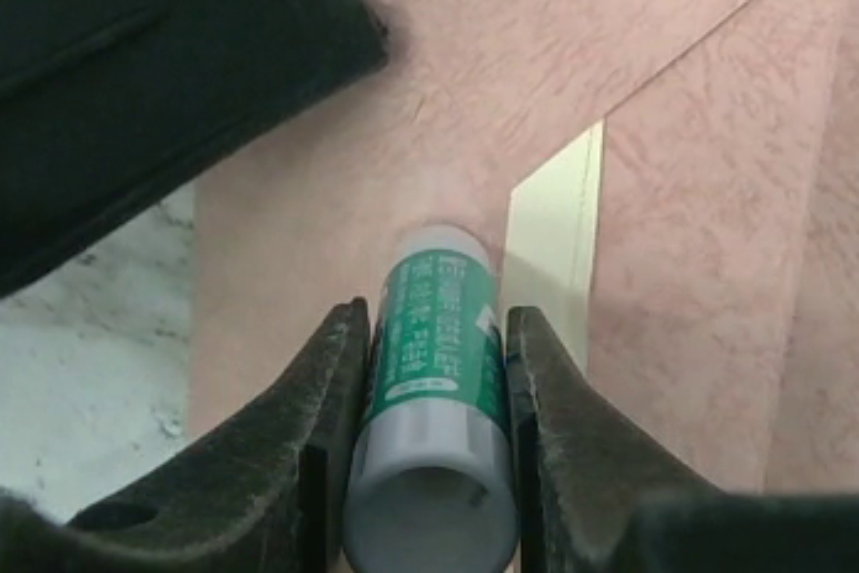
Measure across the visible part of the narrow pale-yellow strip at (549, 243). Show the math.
Real size ~ 1.5 cm
Edges: (507, 240), (593, 247)
Size in pixels = sqrt((593 - 507)**2 + (247 - 240)**2) = 86 px
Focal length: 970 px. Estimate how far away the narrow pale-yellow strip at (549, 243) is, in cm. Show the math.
Distance from the camera = focal length * real size / size in pixels = 970 * 1.5 / 86 = 16.9 cm
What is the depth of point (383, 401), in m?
0.118
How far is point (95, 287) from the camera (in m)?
0.193
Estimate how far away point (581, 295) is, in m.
0.171
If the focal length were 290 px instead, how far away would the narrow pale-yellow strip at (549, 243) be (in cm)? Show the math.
Distance from the camera = focal length * real size / size in pixels = 290 * 1.5 / 86 = 5.1 cm
